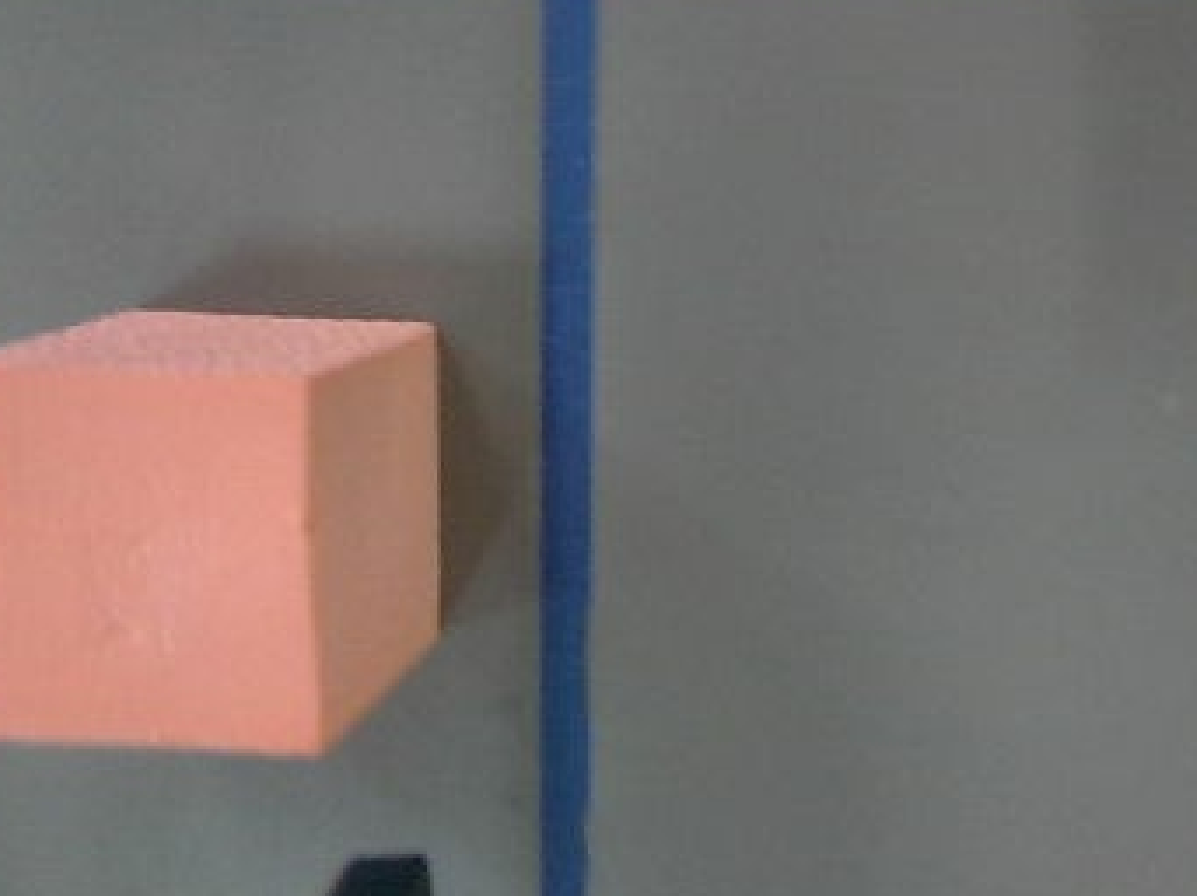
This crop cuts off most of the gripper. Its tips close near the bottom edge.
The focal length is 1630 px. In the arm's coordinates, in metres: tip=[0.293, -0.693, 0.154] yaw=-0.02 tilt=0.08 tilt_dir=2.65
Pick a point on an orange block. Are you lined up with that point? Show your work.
Orange block: pixel (197, 488)
Where the gripper would land: (924, 552)
Offset right in the image ≈ -0.111 m
Offset up in the image ≈ 0.025 m
Image right, in the arm's axes = (cos(yaw), sin(yaw)) = (cos(-0.02), sin(-0.02)) = (1.000, -0.020)
Image up, in the arm's axes = (-sin(yaw), cos(yaw)) = (0.020, 1.000)
Move = offset right × image right + offset up × image up = -0.111 × (1.000, -0.020) + 0.025 × (0.020, 1.000) = (-0.111, 0.027) m
New position = tip + move = (0.293, -0.693) + (-0.111, 0.027) = (0.182, -0.666) m
Distance to move = √((-0.111)² + 0.027²) = 0.114 m
Lined up (within 0.02 m)? 0.114 ≥ 0.02, so no
